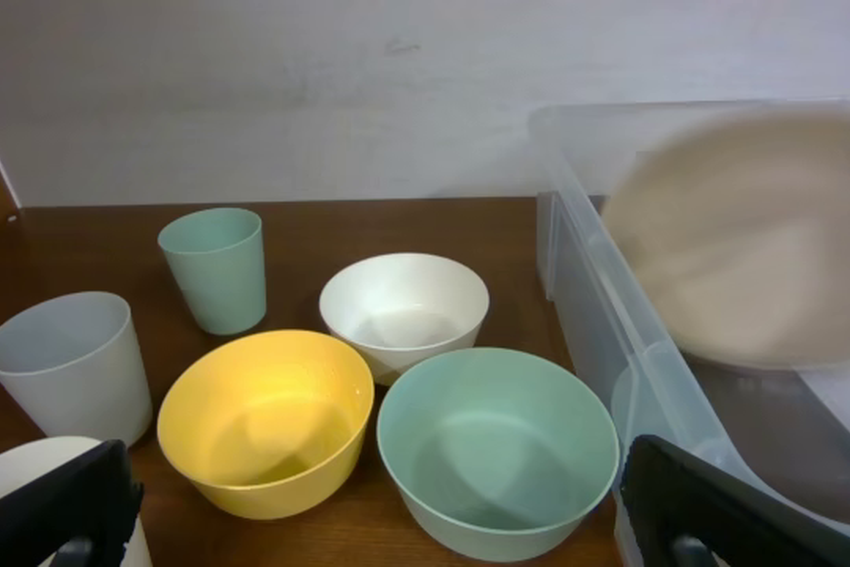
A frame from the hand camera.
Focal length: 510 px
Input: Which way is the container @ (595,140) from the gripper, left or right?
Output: Pretty sure it's right.
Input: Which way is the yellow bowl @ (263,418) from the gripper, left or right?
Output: Pretty sure it's left.
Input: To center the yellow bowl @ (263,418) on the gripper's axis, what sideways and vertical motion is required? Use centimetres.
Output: Go 7.4 centimetres left and 13.7 centimetres down.
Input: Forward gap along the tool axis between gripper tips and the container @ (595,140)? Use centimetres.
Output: Estimated 36.6 centimetres.
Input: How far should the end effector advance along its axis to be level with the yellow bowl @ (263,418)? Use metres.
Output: About 0.172 metres along the axis.
